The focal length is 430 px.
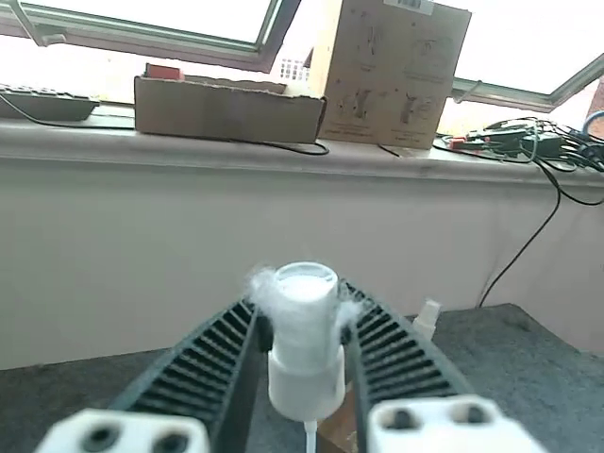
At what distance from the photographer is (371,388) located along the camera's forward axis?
0.292 feet

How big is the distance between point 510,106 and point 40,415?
926mm

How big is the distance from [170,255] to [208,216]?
6.0 cm

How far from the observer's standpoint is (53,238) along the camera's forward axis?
1.370ft

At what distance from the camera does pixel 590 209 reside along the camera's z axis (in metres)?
0.729

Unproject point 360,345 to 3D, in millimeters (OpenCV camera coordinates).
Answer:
(14, 28, 102)

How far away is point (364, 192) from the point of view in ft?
1.781

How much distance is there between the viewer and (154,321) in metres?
0.492

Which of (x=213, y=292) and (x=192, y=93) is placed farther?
(x=213, y=292)

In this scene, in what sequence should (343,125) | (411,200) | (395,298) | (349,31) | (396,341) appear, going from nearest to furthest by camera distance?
(396,341) < (349,31) < (343,125) < (411,200) < (395,298)

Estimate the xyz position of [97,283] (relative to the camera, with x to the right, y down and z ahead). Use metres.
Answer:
(-0.215, 0.059, 0.451)

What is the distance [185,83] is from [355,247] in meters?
0.307

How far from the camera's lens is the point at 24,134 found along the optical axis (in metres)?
0.345

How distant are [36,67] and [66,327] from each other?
343 millimetres

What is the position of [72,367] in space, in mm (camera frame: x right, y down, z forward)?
(-259, 158, 483)

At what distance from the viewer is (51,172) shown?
393 millimetres

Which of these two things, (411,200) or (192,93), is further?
(411,200)

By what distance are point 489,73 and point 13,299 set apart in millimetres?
837

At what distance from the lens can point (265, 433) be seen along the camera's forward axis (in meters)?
0.439

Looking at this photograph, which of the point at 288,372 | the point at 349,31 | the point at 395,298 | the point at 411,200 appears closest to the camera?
the point at 288,372

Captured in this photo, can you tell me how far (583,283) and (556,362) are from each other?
0.798 feet

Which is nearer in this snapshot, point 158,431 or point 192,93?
point 158,431

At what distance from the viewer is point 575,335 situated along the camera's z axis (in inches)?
34.13
